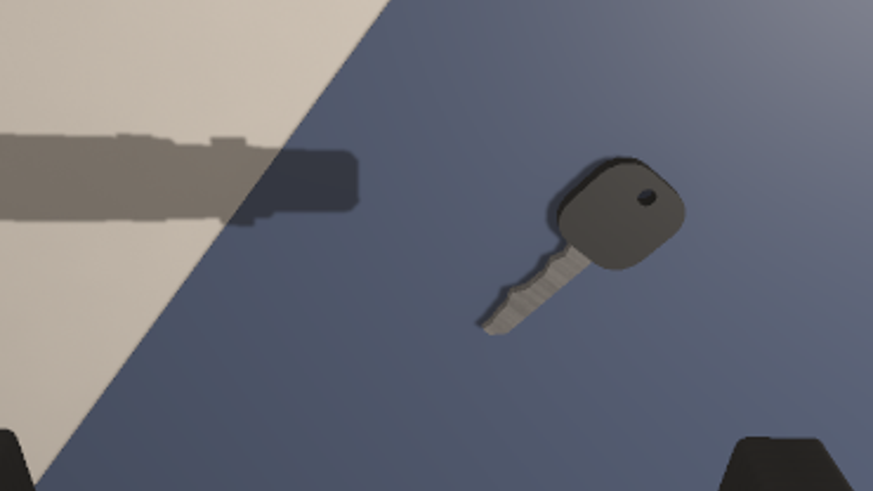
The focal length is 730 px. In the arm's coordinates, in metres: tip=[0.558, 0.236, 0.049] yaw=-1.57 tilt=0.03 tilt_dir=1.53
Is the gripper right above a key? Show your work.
Key: at (600, 232)
Spot straight below the gripper: (393, 176)
Offset right in the picture: about 0.045 m
Offset up in the picture: about -0.010 m
Picture right, in the arm's axes = (cos(yaw), sin(yaw)) = (cos(-1.57), sin(-1.57)) = (0.001, -1.000)
Picture up, in the arm's axes = (-sin(yaw), cos(yaw)) = (1.000, 0.001)
Move = offset right * picture right + offset up * picture up = 0.045 * (0.001, -1.000) + (-0.010) * (1.000, 0.001) = (-0.010, -0.045) m
New position = tip + move = (0.558, 0.236) + (-0.010, -0.045) = (0.548, 0.191) m
Distance to move = sqrt((-0.010)^2 + (-0.045)^2) = 0.046 m
Lined up (within 0.02 m)? 0.046 >= 0.02, so no
